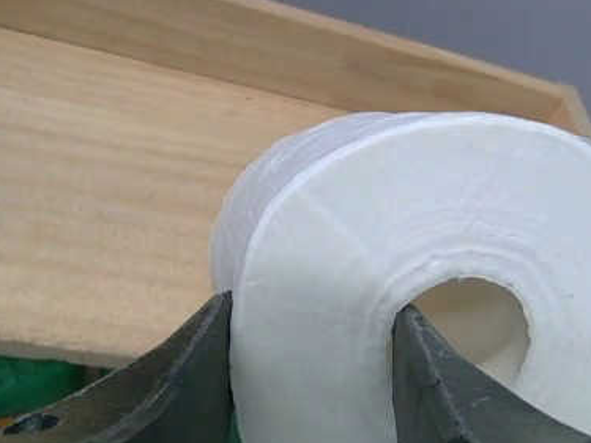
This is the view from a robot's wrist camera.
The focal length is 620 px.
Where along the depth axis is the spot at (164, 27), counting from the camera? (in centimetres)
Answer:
I'd estimate 35.2 centimetres.
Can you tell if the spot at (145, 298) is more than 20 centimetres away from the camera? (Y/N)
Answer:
Y
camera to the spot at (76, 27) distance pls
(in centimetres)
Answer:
Estimated at 35.2 centimetres.
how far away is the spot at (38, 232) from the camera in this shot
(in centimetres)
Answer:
It's 27.7 centimetres away.
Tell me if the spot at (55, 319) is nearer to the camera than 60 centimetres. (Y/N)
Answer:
Y
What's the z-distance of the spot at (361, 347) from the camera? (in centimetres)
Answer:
I'd say 13.8 centimetres.
